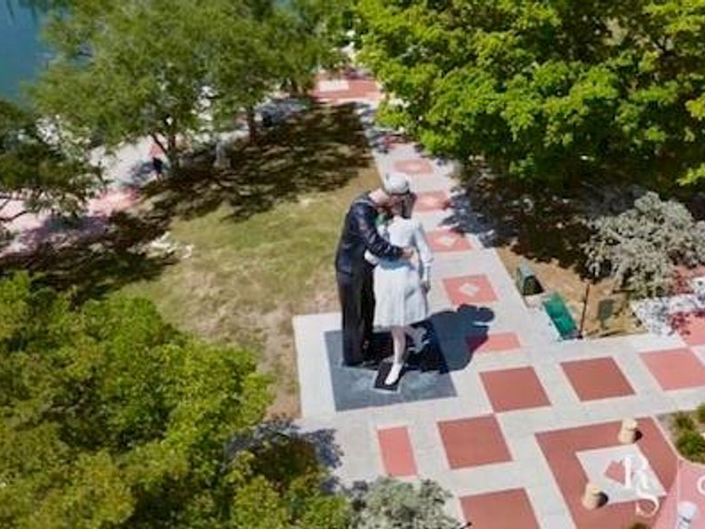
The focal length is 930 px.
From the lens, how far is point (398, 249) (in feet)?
41.5

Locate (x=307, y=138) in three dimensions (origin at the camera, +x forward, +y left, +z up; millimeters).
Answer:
(23677, 1131, 3205)

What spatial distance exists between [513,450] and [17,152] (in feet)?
34.3

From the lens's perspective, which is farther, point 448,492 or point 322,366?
point 322,366

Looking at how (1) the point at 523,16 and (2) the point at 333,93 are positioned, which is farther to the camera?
(2) the point at 333,93

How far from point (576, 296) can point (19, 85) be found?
11992 mm

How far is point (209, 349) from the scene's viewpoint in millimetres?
10222

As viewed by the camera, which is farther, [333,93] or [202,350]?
[333,93]

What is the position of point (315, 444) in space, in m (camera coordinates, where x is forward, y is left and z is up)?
(13.06, 0.51, -2.54)

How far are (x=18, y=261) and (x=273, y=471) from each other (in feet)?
35.5

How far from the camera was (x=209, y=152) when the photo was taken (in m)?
23.5

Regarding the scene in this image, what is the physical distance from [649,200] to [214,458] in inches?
335

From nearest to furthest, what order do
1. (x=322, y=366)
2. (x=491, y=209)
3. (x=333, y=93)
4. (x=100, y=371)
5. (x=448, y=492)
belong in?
1. (x=100, y=371)
2. (x=448, y=492)
3. (x=322, y=366)
4. (x=491, y=209)
5. (x=333, y=93)

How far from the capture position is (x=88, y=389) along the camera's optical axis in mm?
9336

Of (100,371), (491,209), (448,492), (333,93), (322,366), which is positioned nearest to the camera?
(100,371)

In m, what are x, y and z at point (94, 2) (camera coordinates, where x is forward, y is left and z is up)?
(19.49, 5.36, 5.46)

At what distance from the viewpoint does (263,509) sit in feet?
28.8

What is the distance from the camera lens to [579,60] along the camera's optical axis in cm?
1525

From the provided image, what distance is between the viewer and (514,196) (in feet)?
62.9

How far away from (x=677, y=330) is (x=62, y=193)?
11527mm

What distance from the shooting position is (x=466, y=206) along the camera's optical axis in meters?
19.2

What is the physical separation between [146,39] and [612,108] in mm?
9272

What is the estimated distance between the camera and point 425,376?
1419cm
